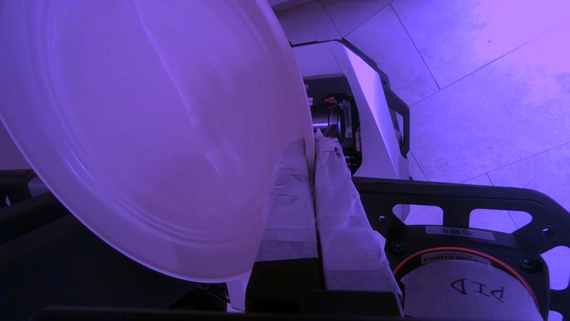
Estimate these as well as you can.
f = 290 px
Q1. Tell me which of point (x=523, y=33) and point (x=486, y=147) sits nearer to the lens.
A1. Point (x=523, y=33)

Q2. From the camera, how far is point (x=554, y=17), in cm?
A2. 79.8 centimetres

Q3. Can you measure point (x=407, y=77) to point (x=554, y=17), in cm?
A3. 39.8 centimetres

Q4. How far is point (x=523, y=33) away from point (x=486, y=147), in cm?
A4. 36.0 centimetres

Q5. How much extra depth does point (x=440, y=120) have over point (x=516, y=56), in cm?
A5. 14.7 centimetres

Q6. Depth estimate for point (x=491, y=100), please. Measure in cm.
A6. 92.8 centimetres

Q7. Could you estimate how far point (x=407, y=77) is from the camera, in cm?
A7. 99.6 centimetres

